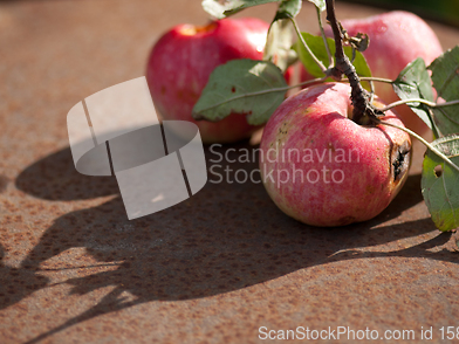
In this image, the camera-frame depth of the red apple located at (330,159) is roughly 42 centimetres.
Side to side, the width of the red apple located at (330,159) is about 7 centimetres.
